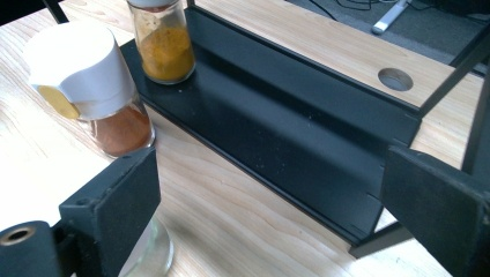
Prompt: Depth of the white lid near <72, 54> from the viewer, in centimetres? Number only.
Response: 17.2

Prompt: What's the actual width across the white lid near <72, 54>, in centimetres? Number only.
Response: 5.5

